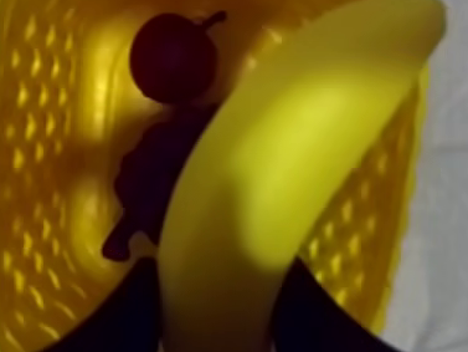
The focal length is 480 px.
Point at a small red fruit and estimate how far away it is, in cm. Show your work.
Pixel: (175, 52)
Endpoints: (165, 103), (181, 16)
Apparent size = sqrt((181 - 165)**2 + (103 - 16)**2) = 88 px
True size ~ 4.8 cm
Distance from the camera = focal length * true size / apparent size = 480 * 4.8 / 88 = 26.2 cm
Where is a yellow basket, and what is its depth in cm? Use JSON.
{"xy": [4, 178], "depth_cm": 17.5}
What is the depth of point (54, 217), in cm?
22.6
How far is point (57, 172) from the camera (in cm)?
22.6
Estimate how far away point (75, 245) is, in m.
0.249
